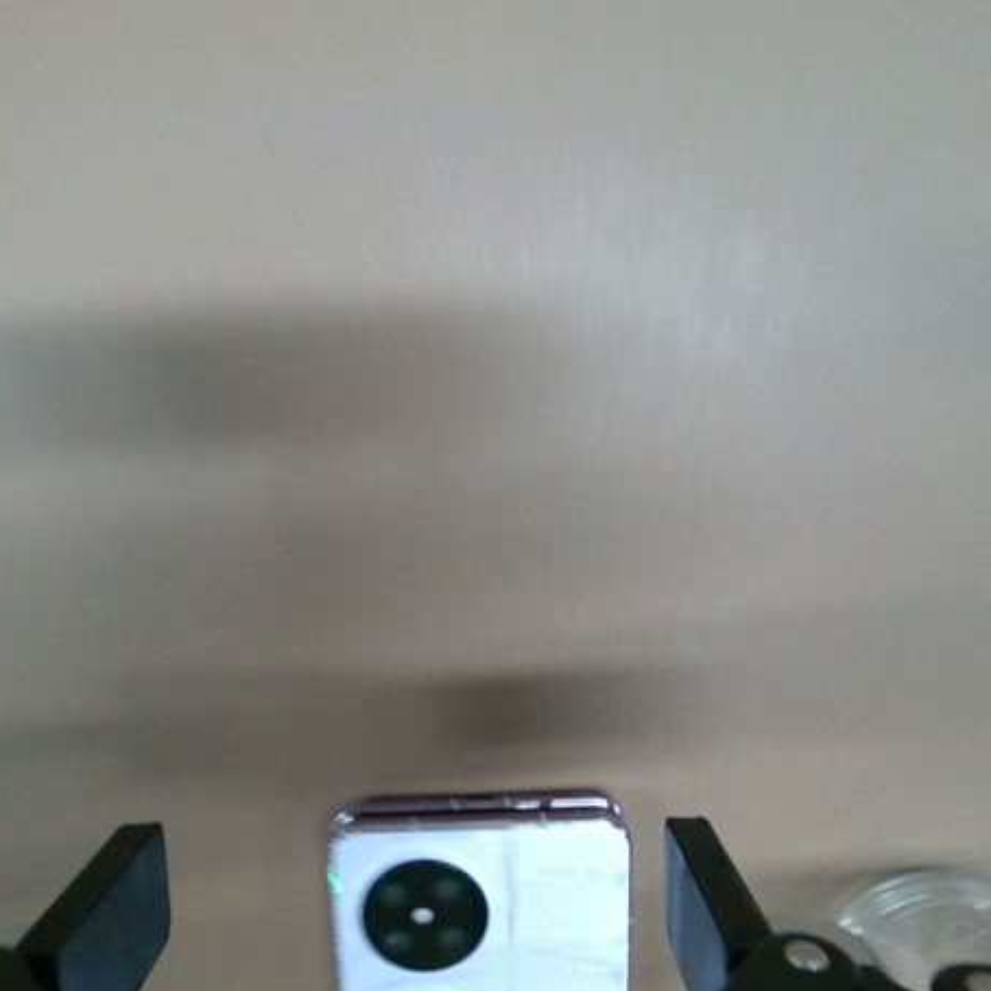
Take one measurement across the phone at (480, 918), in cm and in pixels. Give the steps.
Real size ≈ 7.5 cm
Edge pixels: (332, 918), (629, 918)
Size in pixels = 629 - 332 = 297 px
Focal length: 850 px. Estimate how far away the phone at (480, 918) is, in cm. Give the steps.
Distance = focal length · real size / size in pixels = 850 · 7.5 / 297 = 21.5 cm
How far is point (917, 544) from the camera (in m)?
0.21
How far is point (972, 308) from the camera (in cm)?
19.4
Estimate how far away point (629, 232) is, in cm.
18.9
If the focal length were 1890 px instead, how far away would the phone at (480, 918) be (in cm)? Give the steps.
Distance = focal length · real size / size in pixels = 1890 · 7.5 / 297 = 47.7 cm
